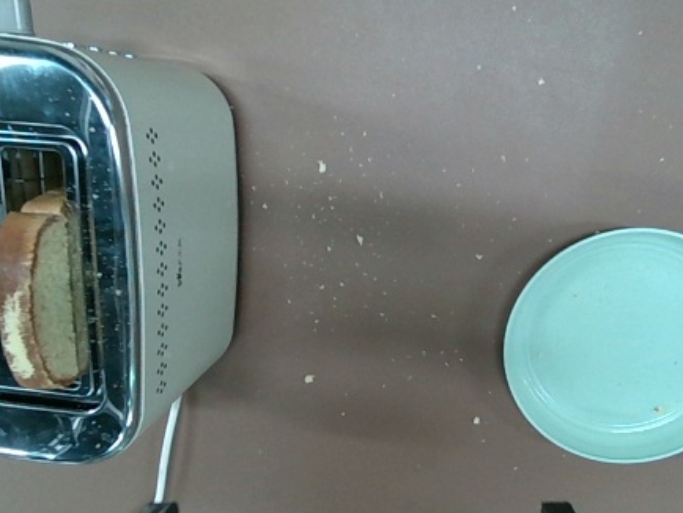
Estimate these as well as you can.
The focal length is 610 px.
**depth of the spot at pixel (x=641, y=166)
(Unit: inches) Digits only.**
17.7

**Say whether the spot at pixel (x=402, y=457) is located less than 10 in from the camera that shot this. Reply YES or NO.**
NO

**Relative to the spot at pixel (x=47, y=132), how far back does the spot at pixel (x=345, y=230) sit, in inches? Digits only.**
6.6

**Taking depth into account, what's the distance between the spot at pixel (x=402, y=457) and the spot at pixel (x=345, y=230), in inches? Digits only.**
8.4

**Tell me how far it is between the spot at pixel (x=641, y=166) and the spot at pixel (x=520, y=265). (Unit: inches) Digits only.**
4.7

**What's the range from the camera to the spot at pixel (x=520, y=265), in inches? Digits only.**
19.1

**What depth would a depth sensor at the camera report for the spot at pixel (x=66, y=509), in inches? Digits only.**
24.6

